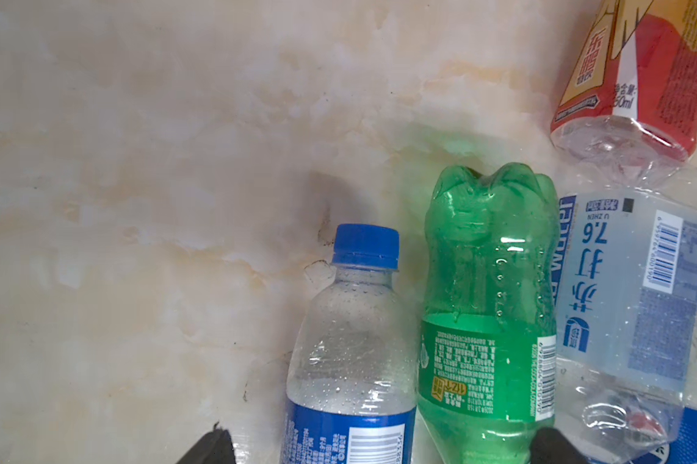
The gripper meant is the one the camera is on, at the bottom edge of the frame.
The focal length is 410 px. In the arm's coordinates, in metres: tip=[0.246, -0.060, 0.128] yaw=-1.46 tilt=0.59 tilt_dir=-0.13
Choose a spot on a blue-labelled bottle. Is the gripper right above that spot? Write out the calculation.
Blue-labelled bottle: at (342, 413)
Where the gripper would land: (351, 384)
Error right in the picture ≈ -0.004 m
Error up in the picture ≈ -0.010 m
Picture right, in the arm's axes = (cos(yaw), sin(yaw)) = (cos(-1.46), sin(-1.46)) = (0.111, -0.994)
Picture up, in the arm's axes = (-sin(yaw), cos(yaw)) = (0.994, 0.111)
Move = error right × picture right + error up × picture up = -0.004 × (0.111, -0.994) + (-0.010) × (0.994, 0.111) = (-0.010, 0.003) m
Goal = tip + move = (0.246, -0.060) + (-0.010, 0.003) = (0.236, -0.057) m
Length of the move = √((-0.010)² + 0.003²) = 0.010 m
Lined up (within 0.02 m)? 0.010 < 0.02, so yes
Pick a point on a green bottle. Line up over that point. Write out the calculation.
Green bottle: at (482, 318)
Where the gripper would land: (351, 384)
Error right in the picture ≈ 0.052 m
Error up in the picture ≈ 0.022 m
Picture right, in the arm's axes = (cos(yaw), sin(yaw)) = (cos(-1.46), sin(-1.46)) = (0.111, -0.994)
Picture up, in the arm's axes = (-sin(yaw), cos(yaw)) = (0.994, 0.111)
Move = error right × picture right + error up × picture up = 0.052 × (0.111, -0.994) + 0.022 × (0.994, 0.111) = (0.028, -0.049) m
Goal = tip + move = (0.246, -0.060) + (0.028, -0.049) = (0.274, -0.109) m
Length of the move = √(0.028² + (-0.049)²) = 0.056 m
Already lined up (within 0.02 m)? 0.056 ≥ 0.02, so no
